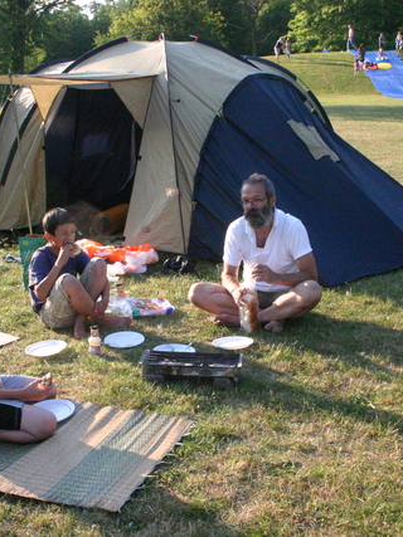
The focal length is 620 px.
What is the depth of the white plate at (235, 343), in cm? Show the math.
Edges: (211, 343), (253, 343)
Actual span ~ 30.8 cm
Span in pixels = 253 - 211 = 42 px
Distance = focal length * actual span / span in pixels = 620 * 30.8 / 42 = 454.7 cm
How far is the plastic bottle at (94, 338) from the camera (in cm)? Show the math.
Edges: (93, 325), (95, 355)
Actual span ~ 21.4 cm
Span in pixels = sqrt((95 - 93)**2 + (355 - 325)**2) = 30 px
Distance = focal length * actual span / span in pixels = 620 * 21.4 / 30 = 442.3 cm
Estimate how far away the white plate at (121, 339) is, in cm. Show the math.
Edges: (103, 339), (145, 339)
Actual span ~ 31.1 cm
Span in pixels = 145 - 103 = 42 px
Distance = focal length * actual span / span in pixels = 620 * 31.1 / 42 = 459.1 cm
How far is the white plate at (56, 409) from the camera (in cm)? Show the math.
Edges: (35, 405), (76, 405)
Actual span ~ 23.8 cm
Span in pixels = 76 - 35 = 41 px
Distance = focal length * actual span / span in pixels = 620 * 23.8 / 41 = 359.9 cm
